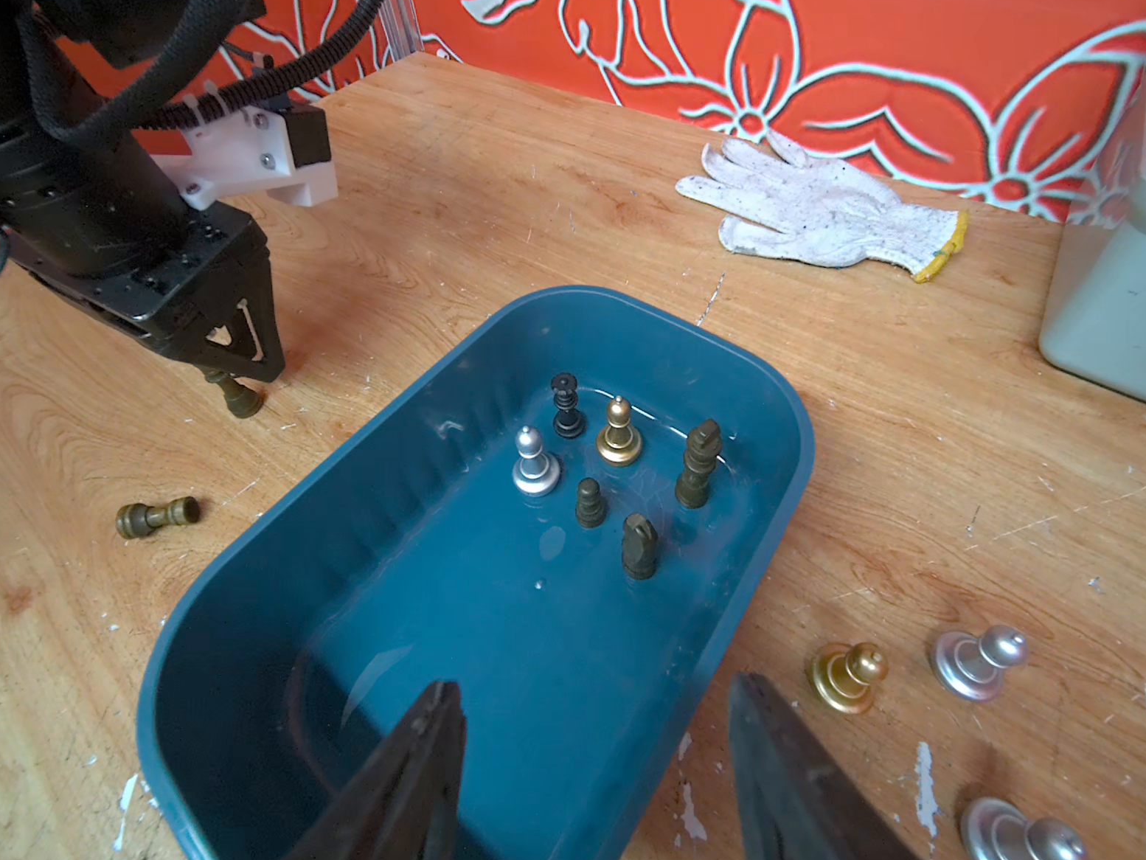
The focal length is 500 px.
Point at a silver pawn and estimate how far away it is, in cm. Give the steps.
Location: (539, 470)
Edge pixels: (534, 495), (540, 433)
Size in pixels = sqrt((540 - 534)**2 + (495 - 433)**2) = 62 px
Physical size ~ 3.3 cm
Depth = focal length * physical size / size in pixels = 500 * 3.3 / 62 = 26.6 cm
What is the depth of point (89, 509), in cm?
27.9
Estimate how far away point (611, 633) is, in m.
0.225
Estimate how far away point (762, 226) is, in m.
0.393
